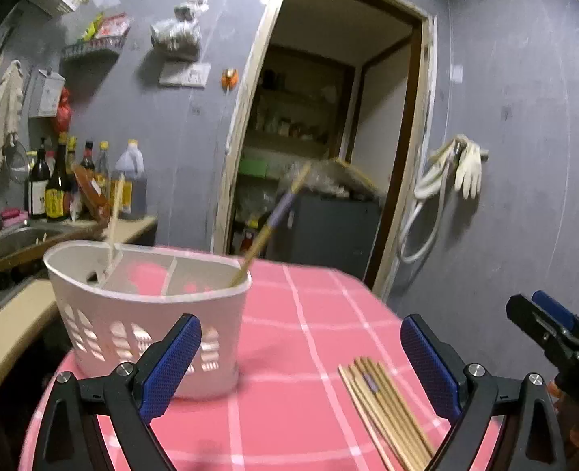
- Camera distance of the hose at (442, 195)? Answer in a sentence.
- The depth is 79.3 centimetres.
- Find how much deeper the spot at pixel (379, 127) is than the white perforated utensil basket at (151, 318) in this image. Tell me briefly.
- Approximately 136.7 centimetres.
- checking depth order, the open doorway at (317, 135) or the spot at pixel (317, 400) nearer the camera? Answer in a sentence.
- The closer one is the spot at pixel (317, 400).
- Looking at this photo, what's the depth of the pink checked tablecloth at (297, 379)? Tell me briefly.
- Looks like 24.9 centimetres.
